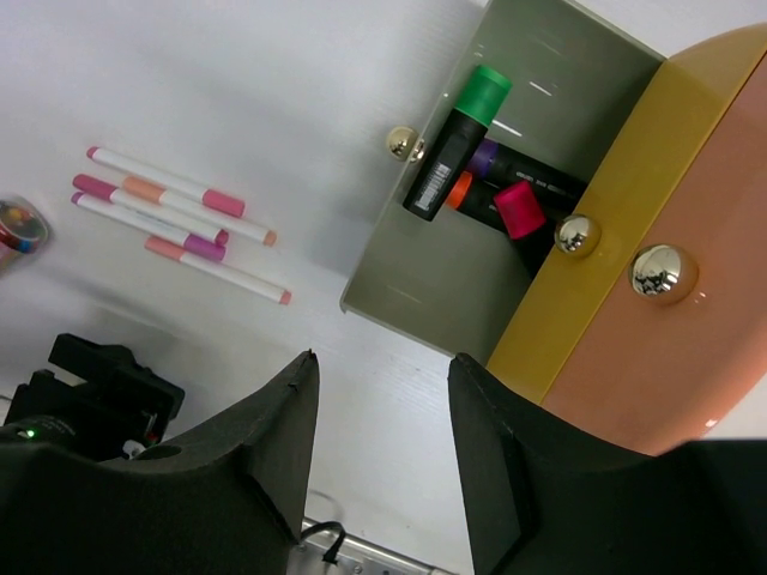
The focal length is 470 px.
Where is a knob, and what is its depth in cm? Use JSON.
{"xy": [662, 270], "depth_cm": 16.8}
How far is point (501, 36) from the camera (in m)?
0.289
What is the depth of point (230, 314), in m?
0.397
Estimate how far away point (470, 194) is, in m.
0.333
